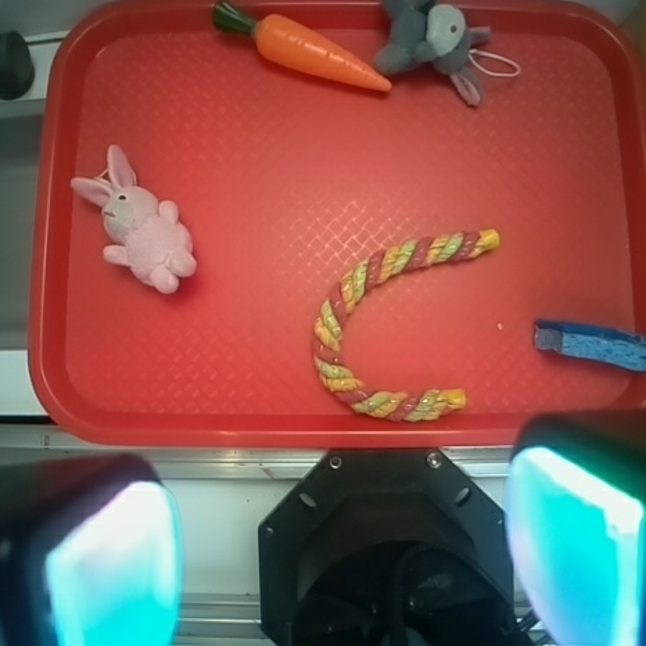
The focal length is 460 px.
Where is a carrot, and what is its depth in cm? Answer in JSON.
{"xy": [302, 50], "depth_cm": 30.4}
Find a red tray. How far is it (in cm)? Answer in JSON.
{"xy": [340, 147], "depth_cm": 31.6}
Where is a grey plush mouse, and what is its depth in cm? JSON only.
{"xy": [426, 35], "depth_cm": 30.3}
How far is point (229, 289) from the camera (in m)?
0.307
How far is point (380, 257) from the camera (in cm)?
30.3
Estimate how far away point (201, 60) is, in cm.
32.1
